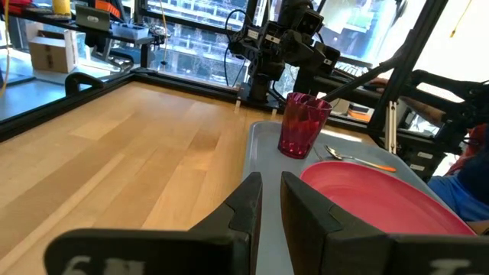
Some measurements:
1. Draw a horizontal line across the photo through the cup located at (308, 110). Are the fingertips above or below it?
below
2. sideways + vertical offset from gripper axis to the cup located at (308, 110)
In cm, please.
9.9 cm right; 4.7 cm down
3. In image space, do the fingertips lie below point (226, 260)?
no
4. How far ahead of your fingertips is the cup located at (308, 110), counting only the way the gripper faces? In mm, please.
341 mm
